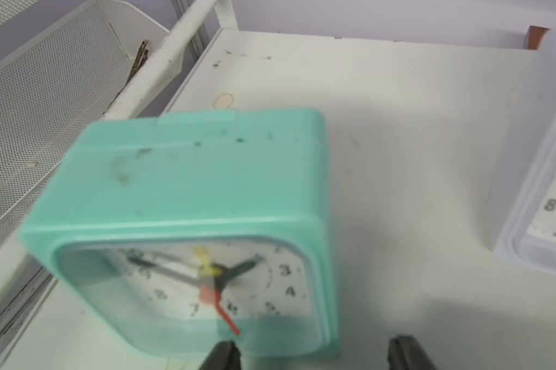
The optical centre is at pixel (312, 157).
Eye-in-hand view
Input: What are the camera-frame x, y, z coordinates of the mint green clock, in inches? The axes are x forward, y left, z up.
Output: 2.6, 0.9, -0.5
